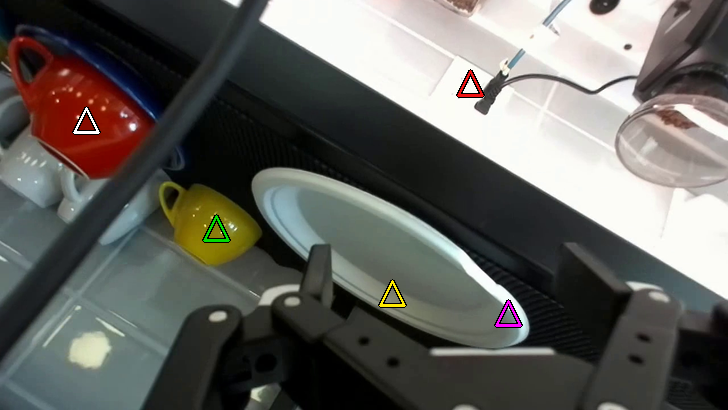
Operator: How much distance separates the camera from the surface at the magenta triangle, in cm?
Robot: 25.1
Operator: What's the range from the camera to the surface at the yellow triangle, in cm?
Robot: 38.1
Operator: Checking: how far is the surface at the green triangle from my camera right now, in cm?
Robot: 43.6
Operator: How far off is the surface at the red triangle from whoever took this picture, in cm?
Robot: 72.1
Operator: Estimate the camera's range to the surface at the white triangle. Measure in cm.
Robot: 28.2
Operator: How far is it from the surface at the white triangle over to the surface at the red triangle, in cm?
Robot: 59.4
